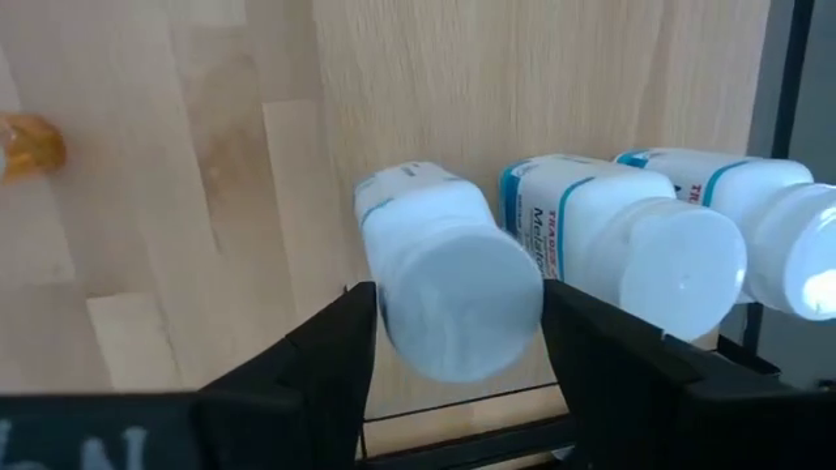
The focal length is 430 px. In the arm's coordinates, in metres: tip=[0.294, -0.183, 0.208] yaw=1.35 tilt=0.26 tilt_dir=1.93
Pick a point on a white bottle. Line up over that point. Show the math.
White bottle: pixel (451, 282)
Going straight down, the gripper lands at: (457, 310)
Offset right in the image ≈ -0.004 m
Offset up in the image ≈ 0.010 m
Image right, in the arm's axes = (cos(yaw), sin(yaw)) = (cos(1.35), sin(1.35)) = (0.219, 0.976)
Image up, in the arm's axes = (-sin(yaw), cos(yaw)) = (-0.976, 0.219)
Move = offset right · image right + offset up · image up = -0.004 · (0.219, 0.976) + 0.010 · (-0.976, 0.219) = (-0.011, -0.002) m
Target = tip + move = (0.294, -0.183) + (-0.011, -0.002) = (0.283, -0.185) m
Length of the move = √((-0.011)² + (-0.002)²) = 0.011 m
Lined up before the move (within 0.02 m)? 0.011 < 0.02, so yes
